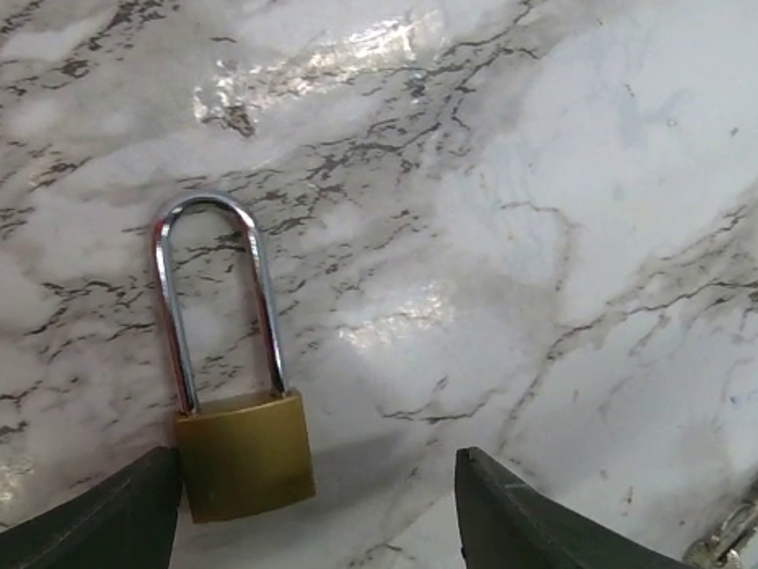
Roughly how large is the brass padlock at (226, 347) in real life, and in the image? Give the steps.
Real size ~ 7.4 cm
Edge pixels: (200, 191), (254, 514)
Size in pixels = sqrt((254 - 200)**2 + (514 - 191)**2) = 327 px
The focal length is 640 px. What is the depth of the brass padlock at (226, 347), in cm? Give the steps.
Distance from the camera = focal length * real size / size in pixels = 640 * 7.4 / 327 = 14.5 cm
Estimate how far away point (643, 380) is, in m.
0.19
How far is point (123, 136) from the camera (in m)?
0.13
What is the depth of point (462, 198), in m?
0.15
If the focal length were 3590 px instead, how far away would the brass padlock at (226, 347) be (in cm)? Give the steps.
Distance from the camera = focal length * real size / size in pixels = 3590 * 7.4 / 327 = 81.2 cm
